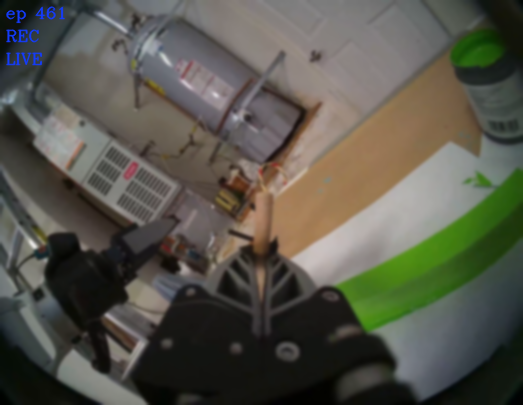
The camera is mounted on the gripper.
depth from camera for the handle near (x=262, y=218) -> 0.115 metres
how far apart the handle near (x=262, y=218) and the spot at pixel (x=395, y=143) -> 0.233 metres
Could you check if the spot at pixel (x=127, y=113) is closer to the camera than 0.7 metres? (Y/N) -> N
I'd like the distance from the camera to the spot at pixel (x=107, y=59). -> 1.650 metres
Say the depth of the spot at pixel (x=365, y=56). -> 1.033 metres
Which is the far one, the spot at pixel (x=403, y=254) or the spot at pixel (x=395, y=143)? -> the spot at pixel (x=395, y=143)
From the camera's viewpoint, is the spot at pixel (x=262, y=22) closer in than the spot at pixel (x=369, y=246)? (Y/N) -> N
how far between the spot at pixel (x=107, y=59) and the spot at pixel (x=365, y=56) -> 2.348 metres
